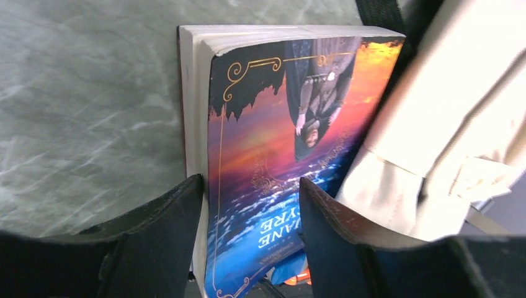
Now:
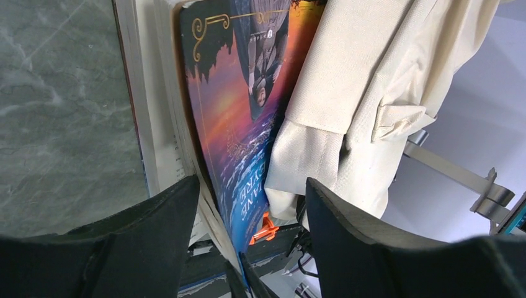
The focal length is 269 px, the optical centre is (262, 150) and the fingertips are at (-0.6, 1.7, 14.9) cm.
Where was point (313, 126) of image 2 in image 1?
[393, 162]
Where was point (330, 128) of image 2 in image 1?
[411, 168]
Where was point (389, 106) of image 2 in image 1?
[477, 159]
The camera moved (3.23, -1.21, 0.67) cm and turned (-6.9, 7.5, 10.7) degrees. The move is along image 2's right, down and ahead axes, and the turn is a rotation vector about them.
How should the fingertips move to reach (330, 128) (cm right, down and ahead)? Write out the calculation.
Same point in image 1: (411, 168)
Lens distortion: small
With the camera's turn undone = (411, 168) rotated by (6.9, -7.5, -10.7) degrees = (366, 112)
Parallax in x = 366 − 330 = 36 px
Pixels from centre = 366 − 262 = 104 px
Depth = (focal length × move right − pixels from centre × move ahead) / parallax = (269 × 3.23 − 104 × 0.67) / 36 = (868.87 − 69.68) / 36 = 799.19 / 36 = 22.2 cm
Right of the camera = (x − centre x) × depth / focal length = (330 − 262) × 22.2 / 269 = 5.6 cm
Down from the camera = (y − centre y) × depth / focal length = (128 − 150) × 22.2 / 269 = -1.8 cm
From the fingertips = (right, down, depth) − fingertips = (5.6, -1.8, 22.2) − (-0.6, 1.7, 14.9) = (6.2, -3.5, 7.3) cm
Between the fingers? no
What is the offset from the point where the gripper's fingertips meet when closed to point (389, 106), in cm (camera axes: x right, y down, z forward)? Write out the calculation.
Same point in image 1: (477, 159)
Lens distortion: small
With the camera's turn undone = (477, 159) rotated by (6.9, -7.5, -10.7) degrees = (422, 93)
Parallax in x = 422 − 389 = 33 px
Pixels from centre = 422 − 262 = 160 px
Depth = (focal length × move right − pixels from centre × move ahead) / parallax = (269 × 3.23 − 160 × 0.67) / 33 = (868.87 − 107.2) / 33 = 761.67 / 33 = 23.1 cm
Right of the camera ≈ 11.1 cm
Down from the camera ≈ -3.8 cm
From the fingertips = (right, down, depth) − fingertips = (11.1, -3.8, 23.1) − (-0.6, 1.7, 14.9) = (11.7, -5.5, 8.2) cm
Between the fingers? no
